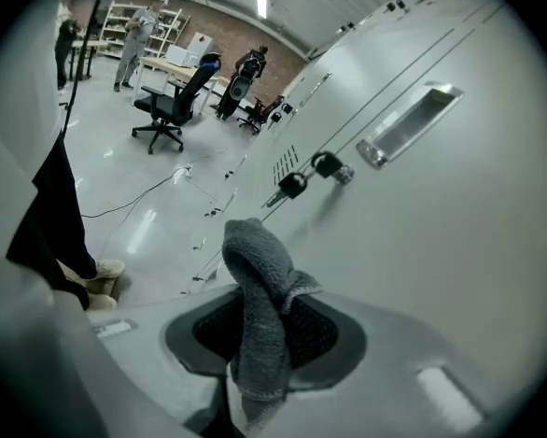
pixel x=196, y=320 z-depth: 52 millimeters
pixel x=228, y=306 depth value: 73 millimeters
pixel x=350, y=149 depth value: 124 millimeters
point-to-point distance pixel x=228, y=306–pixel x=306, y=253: 80 millimeters
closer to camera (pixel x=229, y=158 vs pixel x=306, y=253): Pixel x=306, y=253
